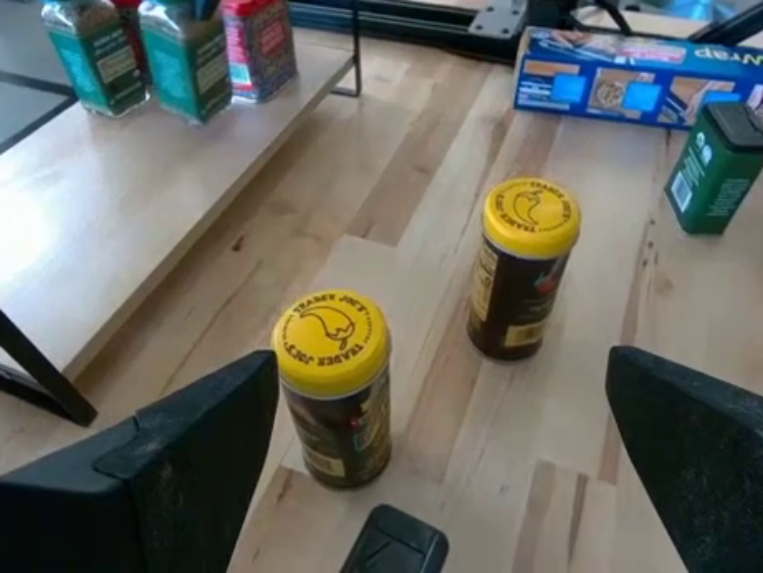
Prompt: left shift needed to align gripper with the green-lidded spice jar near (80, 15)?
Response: yes

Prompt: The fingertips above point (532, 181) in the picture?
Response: no

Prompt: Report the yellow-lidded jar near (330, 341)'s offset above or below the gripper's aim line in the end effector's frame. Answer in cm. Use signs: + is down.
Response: 4.1

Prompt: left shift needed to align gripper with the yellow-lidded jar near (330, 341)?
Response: yes

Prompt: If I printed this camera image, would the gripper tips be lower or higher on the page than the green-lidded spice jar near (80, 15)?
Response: lower

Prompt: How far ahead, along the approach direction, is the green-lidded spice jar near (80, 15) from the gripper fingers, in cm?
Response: 33.3

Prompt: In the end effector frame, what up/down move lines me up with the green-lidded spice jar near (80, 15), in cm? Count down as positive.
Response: -10.5

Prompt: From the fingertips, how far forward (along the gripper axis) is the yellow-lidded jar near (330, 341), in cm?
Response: 9.7

